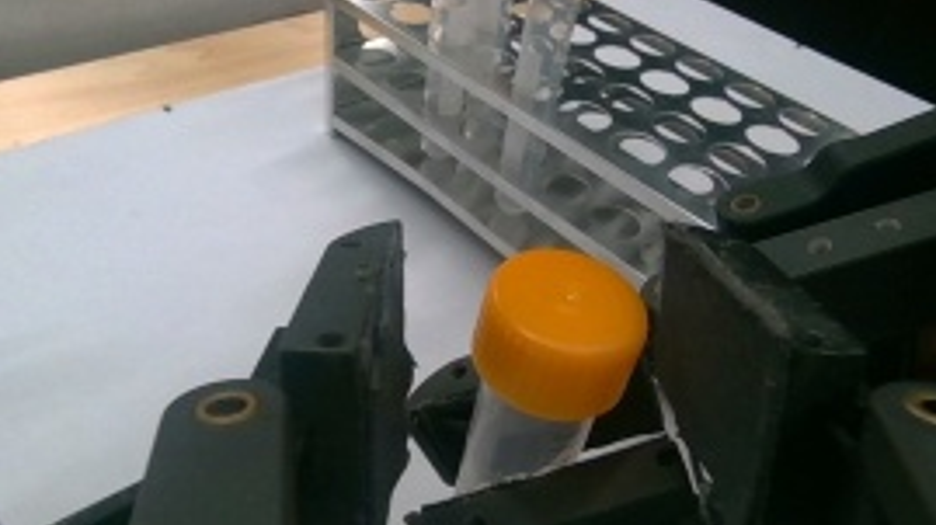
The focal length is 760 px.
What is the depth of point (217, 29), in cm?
192.5
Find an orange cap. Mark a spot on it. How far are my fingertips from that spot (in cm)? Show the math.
Where the fingertips would meet: pixel (522, 288), depth ≈ 11.2 cm
Orange cap: pixel (561, 325), depth ≈ 9.2 cm
Ahead = object depth - fingertip depth = 9.2 - 11.2 = -2.0 cm
Right of the fingertips ≈ 0.3 cm
Down from the fingertips ≈ 0.4 cm
Straight-line distance = √(ahead² + right² + down²) = √((-2.0)² + 0.3² + 0.4²) = 2.1 cm
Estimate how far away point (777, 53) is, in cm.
49.7
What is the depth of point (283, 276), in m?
0.289
